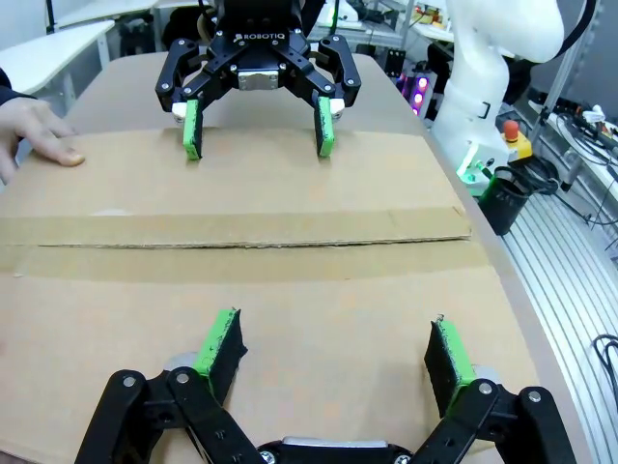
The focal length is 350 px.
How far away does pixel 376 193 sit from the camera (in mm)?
225

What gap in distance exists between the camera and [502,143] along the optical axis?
2.080 feet

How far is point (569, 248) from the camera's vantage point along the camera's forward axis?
1.920ft

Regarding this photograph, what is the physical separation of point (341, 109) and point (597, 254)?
708 mm

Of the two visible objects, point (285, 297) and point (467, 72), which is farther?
point (467, 72)

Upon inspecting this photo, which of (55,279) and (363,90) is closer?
(55,279)

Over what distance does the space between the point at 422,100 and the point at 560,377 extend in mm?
1988

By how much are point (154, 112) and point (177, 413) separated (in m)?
0.49

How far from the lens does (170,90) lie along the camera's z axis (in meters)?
0.22

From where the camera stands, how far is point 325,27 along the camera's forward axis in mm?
1392

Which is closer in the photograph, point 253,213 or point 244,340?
point 244,340

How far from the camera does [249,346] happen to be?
150mm

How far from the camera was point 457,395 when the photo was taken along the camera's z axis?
0.319 ft

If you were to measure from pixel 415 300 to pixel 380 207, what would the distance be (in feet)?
0.22

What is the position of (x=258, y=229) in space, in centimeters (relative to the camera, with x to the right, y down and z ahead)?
(-2.9, -0.5, 19.6)

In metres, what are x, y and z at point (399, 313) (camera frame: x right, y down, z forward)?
(0.044, 0.038, 0.168)

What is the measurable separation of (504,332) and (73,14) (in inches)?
81.12

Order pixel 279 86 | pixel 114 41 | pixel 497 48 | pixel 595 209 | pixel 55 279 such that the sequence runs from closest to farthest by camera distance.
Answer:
pixel 55 279 < pixel 279 86 < pixel 497 48 < pixel 595 209 < pixel 114 41

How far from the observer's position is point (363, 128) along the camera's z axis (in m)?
0.49

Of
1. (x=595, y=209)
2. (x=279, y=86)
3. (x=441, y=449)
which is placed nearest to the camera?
(x=441, y=449)

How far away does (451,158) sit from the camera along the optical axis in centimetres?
63.0

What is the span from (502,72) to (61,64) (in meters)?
1.00

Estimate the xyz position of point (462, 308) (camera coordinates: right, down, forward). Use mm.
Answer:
(80, 37, 170)
